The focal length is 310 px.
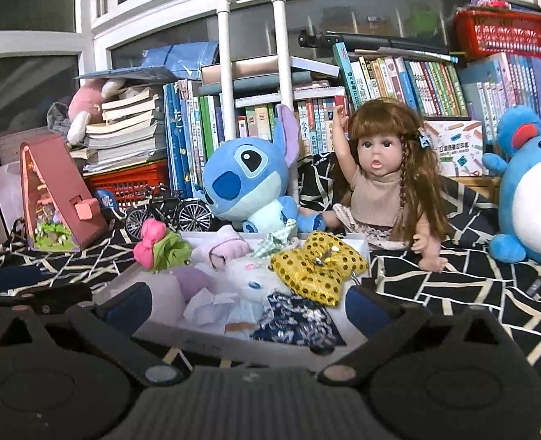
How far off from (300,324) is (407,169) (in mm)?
268

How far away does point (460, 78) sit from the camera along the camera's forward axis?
1.578ft

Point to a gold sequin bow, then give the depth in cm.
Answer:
(317, 266), 31.2 cm

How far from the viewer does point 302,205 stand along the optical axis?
559mm

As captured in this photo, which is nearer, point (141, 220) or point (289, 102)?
point (289, 102)

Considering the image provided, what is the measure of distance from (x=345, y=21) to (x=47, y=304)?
846 mm

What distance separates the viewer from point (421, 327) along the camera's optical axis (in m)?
0.080

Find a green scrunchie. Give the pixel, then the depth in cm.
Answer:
(150, 247), 38.6 cm

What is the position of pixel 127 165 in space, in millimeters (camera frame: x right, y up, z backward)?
(-292, 111, -576)

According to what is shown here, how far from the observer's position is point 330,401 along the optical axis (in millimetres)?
53

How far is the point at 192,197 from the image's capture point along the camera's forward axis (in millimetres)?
605

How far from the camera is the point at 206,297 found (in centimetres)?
31.2

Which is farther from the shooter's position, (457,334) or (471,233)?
(471,233)

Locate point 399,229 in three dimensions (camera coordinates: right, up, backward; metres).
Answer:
(0.188, -0.014, -0.417)

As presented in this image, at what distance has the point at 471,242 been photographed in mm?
402

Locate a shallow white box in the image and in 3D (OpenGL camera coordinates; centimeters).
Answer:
(213, 346), at (-5.1, -11.7, -26.1)

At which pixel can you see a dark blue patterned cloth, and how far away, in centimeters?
(296, 320), 26.3 centimeters

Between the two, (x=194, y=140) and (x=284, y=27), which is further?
(x=194, y=140)

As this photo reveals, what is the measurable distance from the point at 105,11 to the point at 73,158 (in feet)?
1.920

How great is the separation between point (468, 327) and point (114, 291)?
1.233ft

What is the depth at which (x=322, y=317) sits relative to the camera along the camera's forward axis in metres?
0.265

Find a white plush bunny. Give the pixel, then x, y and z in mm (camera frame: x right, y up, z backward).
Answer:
(250,274), at (-21, -60, -334)
